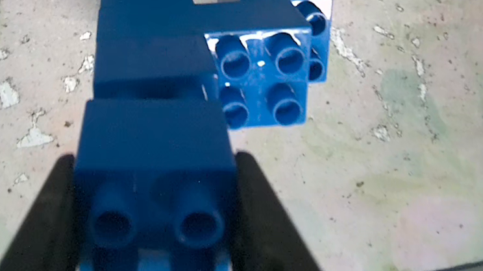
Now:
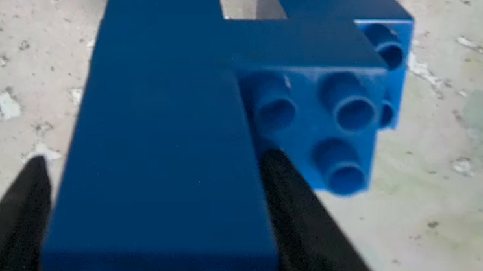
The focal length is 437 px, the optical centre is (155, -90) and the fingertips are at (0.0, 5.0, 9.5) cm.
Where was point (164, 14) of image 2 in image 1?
[155, 1]
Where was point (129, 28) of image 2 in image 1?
[124, 10]
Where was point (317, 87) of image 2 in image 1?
[264, 45]
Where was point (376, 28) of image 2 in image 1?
[306, 4]
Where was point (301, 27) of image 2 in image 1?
[251, 5]
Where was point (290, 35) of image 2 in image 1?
[242, 10]
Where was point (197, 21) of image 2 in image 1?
[174, 4]
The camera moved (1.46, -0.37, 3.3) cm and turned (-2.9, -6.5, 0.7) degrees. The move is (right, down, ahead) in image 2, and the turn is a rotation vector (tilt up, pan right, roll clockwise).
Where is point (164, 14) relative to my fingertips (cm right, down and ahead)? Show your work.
In image 1: (155, 1)
Lens distortion: small
Without the rotation = (155, 1) rotated by (2.9, 6.5, -0.7) degrees = (206, -22)
Disparity in x = 206 - 164 = 42 px
Pixels from centre = 206 - 155 = 51 px
Depth = (focal length · move right - pixels from centre · move ahead) / disparity = (437 · 1.46 - 51 · 3.3) / 42 = (638.02 - 168.3) / 42 = 469.72 / 42 = 11.2 cm
Right of the camera ≈ 0.2 cm
Down from the camera ≈ 2.5 cm
Offset = (right, down, depth) - fingertips = (0.2, 2.5, 11.2) - (0.0, 5.0, 9.5) = (0.2, -2.5, 1.7) cm
Would the fingertips close on that exact spot? no
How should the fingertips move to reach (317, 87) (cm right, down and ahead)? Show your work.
In image 1: (264, 45)
Lens distortion: small
Without the rotation = (264, 45) rotated by (2.9, 6.5, -0.7) degrees = (318, 24)
Disparity in y = 24 - 87 = -63 px
Pixels from centre = 24 - (-90) = 114 px
Depth = (focal length · move down - pixels from centre · move ahead) / disparity = (437 · (-0.37) - 114 · 3.3) / (-63) = (-161.69 - 376.2) / (-63) = -537.89 / (-63) = 8.5 cm
Right of the camera ≈ 3.2 cm
Down from the camera ≈ 3.2 cm
Offset = (right, down, depth) - fingertips = (3.2, 3.2, 8.5) - (0.0, 5.0, 9.5) = (3.2, -1.8, -1.0) cm
Would the fingertips close on that exact spot? no
